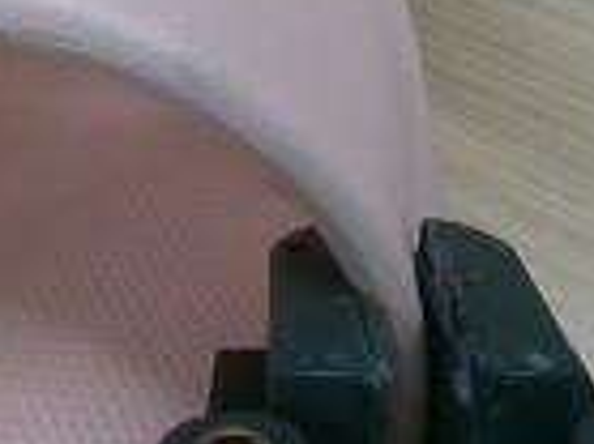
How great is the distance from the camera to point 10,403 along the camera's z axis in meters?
0.158

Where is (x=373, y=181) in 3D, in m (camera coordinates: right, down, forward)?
(0.008, -0.004, 0.092)

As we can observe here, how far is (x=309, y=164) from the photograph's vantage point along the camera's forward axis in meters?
0.085

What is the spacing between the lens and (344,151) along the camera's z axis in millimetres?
89

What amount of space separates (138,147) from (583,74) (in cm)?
9.2

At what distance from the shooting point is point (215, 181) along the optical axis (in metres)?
0.174

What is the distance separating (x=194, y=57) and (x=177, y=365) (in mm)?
94

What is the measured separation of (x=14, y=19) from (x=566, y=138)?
135 mm

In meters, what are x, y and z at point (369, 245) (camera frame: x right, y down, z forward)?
(0.007, 0.002, 0.090)

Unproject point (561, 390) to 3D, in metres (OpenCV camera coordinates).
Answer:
(0.022, 0.014, 0.075)

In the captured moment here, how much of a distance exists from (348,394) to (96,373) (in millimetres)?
93

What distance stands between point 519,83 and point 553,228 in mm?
34

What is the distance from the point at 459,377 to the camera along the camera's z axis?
0.080m

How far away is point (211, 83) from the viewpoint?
7.9cm

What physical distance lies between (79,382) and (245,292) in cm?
3.3

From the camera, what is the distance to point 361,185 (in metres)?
0.089

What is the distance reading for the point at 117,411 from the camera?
15.9 centimetres

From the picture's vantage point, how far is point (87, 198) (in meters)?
0.173
